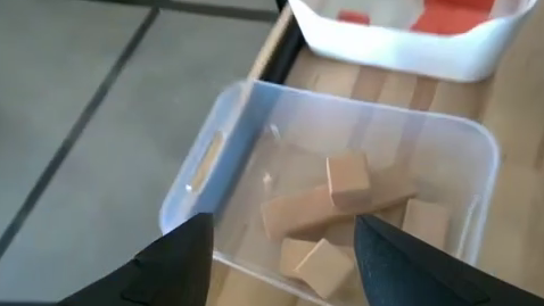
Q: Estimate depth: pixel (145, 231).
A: 1.37 m.
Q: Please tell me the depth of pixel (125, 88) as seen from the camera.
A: 1.83 m.
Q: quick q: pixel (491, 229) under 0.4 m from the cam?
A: Yes.
